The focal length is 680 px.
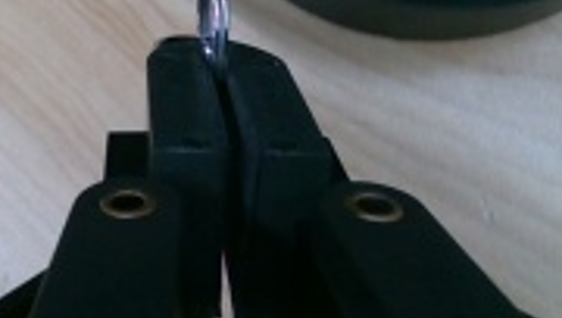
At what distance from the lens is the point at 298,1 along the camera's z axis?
8.32 inches

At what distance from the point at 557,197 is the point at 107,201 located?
0.16m

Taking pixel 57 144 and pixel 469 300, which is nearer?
pixel 469 300

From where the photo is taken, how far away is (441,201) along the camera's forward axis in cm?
20.7

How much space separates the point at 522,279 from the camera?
204mm

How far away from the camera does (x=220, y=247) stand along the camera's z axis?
0.09 metres

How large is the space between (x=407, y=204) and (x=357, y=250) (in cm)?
1.2

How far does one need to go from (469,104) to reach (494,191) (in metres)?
0.03

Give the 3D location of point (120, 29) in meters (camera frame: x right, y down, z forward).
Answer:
(-0.053, -0.042, 0.216)

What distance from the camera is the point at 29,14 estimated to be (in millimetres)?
217

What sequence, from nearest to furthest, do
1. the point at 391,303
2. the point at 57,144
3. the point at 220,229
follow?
the point at 391,303, the point at 220,229, the point at 57,144

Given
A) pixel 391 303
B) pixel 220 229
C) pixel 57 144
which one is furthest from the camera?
pixel 57 144

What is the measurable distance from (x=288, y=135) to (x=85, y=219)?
0.089 feet

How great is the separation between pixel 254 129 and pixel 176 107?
0.040 feet

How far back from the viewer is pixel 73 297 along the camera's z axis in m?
0.06

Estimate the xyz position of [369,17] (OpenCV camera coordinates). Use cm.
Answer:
(2.5, -4.1, 19.9)

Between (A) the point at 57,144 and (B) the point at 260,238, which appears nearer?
(B) the point at 260,238

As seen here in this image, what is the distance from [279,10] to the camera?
8.50 inches

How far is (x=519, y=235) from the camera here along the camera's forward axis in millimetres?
206

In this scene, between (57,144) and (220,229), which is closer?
(220,229)

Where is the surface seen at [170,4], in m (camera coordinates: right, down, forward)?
(-0.036, -0.051, 0.217)

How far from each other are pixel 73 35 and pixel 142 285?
0.17 meters

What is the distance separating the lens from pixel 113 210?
0.241 ft
